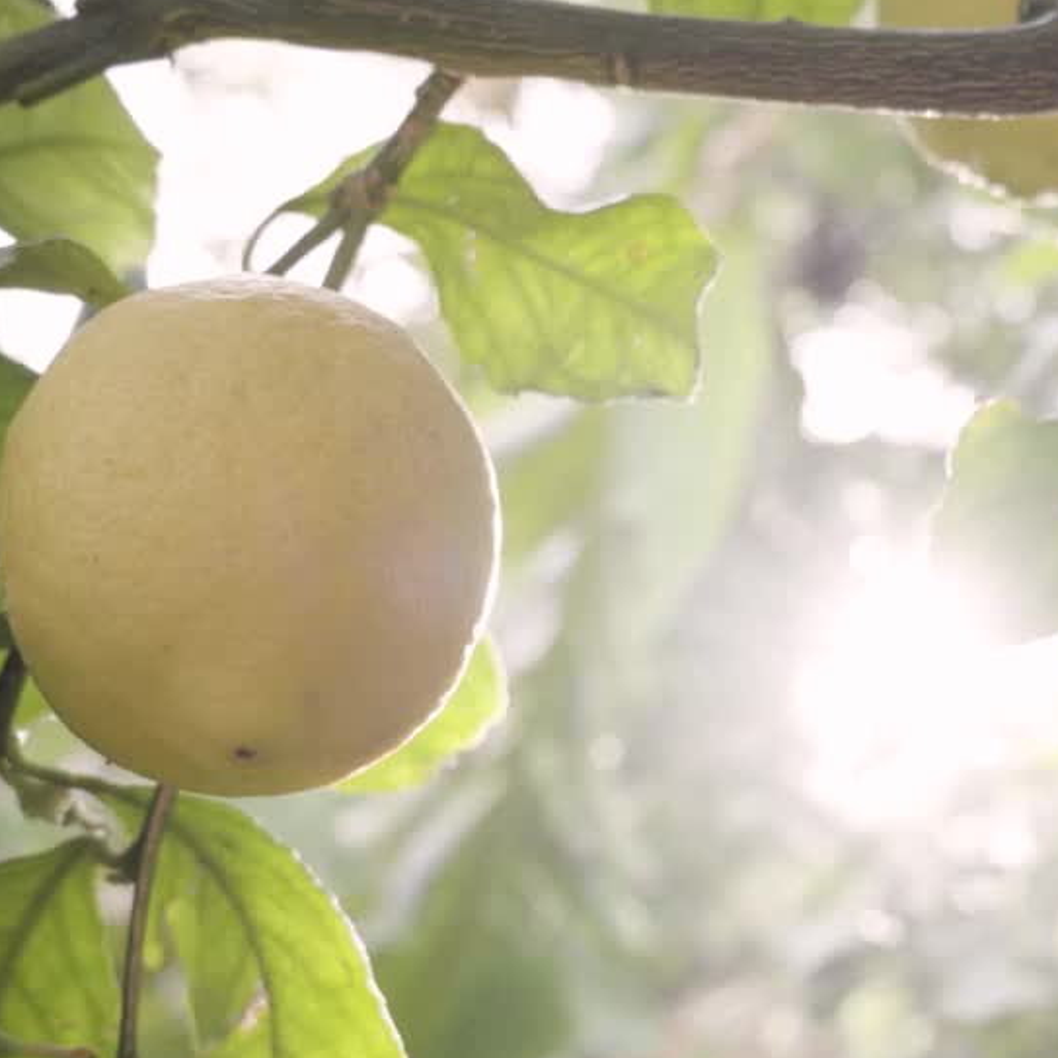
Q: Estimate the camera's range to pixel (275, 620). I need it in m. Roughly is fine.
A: About 0.36 meters
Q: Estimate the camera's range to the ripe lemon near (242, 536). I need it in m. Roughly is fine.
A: About 0.36 meters
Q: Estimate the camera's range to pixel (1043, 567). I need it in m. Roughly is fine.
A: About 0.46 meters
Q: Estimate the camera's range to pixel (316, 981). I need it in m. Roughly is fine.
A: About 0.42 meters
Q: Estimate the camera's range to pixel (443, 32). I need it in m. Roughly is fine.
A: About 0.36 meters
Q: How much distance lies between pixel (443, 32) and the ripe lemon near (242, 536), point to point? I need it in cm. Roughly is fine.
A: About 7 centimeters
